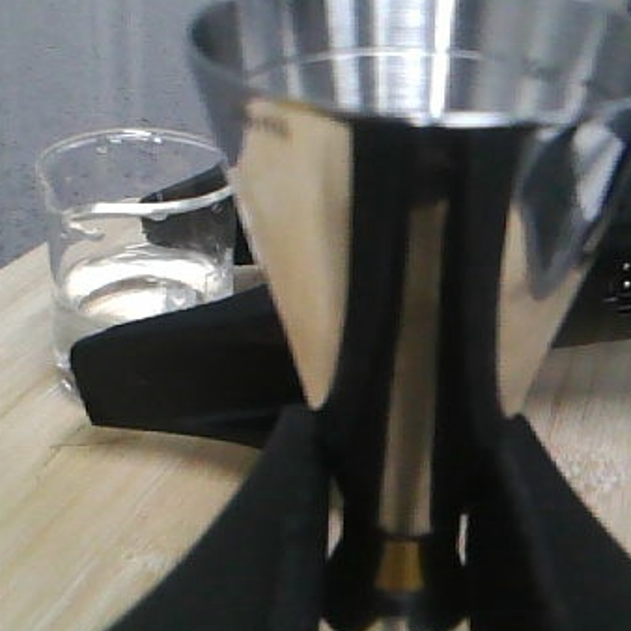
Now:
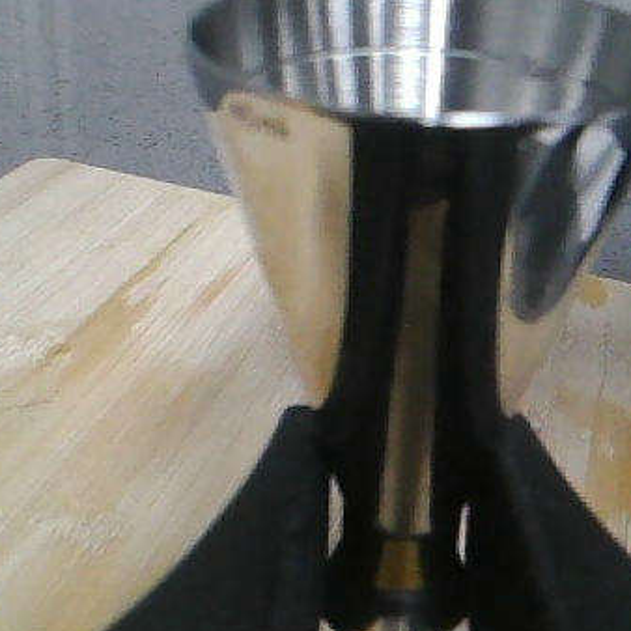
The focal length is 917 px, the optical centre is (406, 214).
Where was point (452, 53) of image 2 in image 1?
moved
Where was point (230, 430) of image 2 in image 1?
hidden
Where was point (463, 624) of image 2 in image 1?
on the gripper
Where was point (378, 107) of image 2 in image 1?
moved
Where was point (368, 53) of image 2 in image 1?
moved
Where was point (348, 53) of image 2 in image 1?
moved
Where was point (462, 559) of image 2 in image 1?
on the gripper
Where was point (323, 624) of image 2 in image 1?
on the gripper
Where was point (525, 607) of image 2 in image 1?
on the gripper
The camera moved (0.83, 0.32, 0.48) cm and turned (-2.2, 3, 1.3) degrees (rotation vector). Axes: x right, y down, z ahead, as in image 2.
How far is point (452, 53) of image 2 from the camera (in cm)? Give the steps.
Same point in image 1: it moved, so can't triangulate
Depth ~ 11.9 cm
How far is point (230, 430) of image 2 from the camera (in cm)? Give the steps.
Same point in image 1: hidden, so can't triangulate
Depth ~ 21.8 cm
